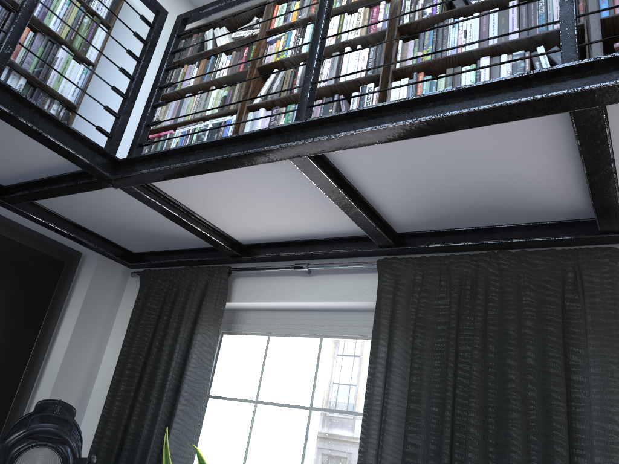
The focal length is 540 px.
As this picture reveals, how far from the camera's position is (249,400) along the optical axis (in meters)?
2.67

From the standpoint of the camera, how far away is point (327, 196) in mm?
2068

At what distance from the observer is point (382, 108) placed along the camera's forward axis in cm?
163

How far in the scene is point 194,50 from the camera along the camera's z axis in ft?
12.1

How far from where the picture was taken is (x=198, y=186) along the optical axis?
2333mm

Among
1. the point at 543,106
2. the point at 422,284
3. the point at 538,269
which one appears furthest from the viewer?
the point at 422,284

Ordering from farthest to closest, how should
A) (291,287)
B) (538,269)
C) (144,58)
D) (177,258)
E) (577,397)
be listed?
(177,258) → (291,287) → (144,58) → (538,269) → (577,397)

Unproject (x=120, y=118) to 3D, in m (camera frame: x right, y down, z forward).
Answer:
(-0.81, -0.39, 2.29)

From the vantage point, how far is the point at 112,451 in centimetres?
269

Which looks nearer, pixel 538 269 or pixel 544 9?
pixel 538 269

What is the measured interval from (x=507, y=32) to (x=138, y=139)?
168 cm

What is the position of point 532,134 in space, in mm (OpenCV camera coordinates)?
(673, -230, 1619)

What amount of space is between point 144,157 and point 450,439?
5.19ft

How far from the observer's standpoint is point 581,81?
53.1 inches

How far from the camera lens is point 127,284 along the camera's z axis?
3.36 metres

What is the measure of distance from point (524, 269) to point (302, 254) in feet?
3.45

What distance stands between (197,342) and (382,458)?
1130 mm

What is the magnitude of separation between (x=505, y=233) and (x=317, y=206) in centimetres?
78

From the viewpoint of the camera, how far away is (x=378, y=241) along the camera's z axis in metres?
2.38

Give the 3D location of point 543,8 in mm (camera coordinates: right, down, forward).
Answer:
(1025, -888, 2350)

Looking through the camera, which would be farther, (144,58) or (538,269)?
(144,58)

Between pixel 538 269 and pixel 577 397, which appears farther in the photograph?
pixel 538 269

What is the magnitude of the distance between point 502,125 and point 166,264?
7.26 ft
